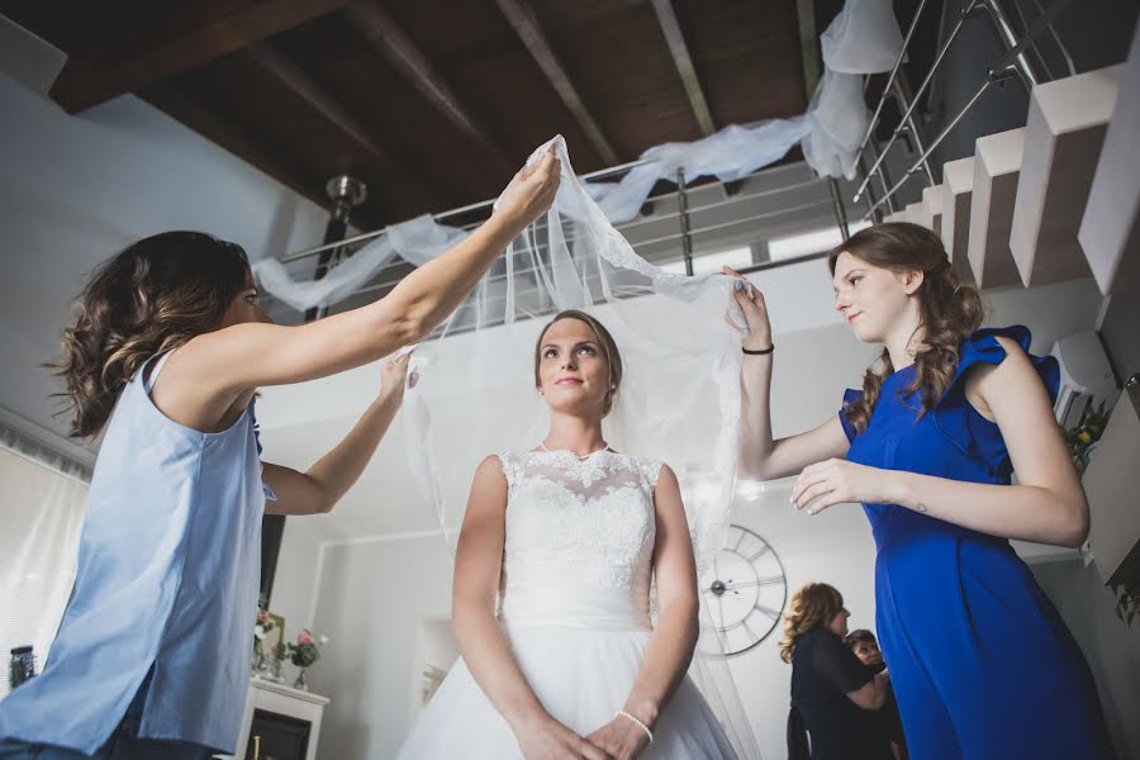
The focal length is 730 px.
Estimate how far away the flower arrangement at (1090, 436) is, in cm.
318.4
